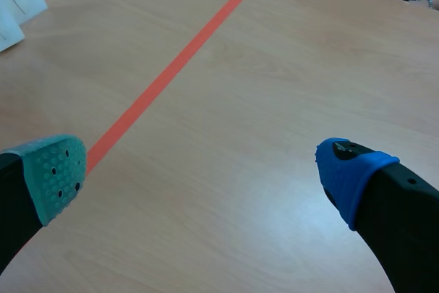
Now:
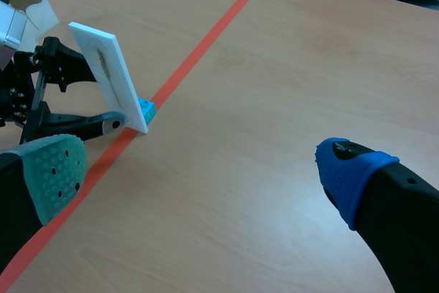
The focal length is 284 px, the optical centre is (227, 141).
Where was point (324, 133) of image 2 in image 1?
[323, 132]
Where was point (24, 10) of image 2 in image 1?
out of view
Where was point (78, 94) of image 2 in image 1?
[68, 85]
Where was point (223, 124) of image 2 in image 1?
[220, 121]
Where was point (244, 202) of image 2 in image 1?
[240, 203]
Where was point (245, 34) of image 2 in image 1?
[245, 27]
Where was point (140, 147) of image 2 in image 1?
[131, 142]
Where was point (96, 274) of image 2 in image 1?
[79, 278]
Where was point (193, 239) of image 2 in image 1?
[186, 242]
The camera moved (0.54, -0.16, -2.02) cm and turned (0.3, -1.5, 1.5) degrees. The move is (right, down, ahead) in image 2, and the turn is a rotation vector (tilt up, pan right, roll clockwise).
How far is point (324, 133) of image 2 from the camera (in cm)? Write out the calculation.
Same point in image 1: (323, 132)
Lens distortion: small
Without the rotation = (323, 132) rotated by (-0.3, 1.5, -1.5) degrees = (331, 131)
Parallax in x = 331 - 324 = 7 px, too small to triangulate
Estimated depth ~ 38.3 cm
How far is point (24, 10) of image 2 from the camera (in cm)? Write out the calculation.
Same point in image 1: out of view, so can't triangulate
Estimated depth ~ 43.6 cm
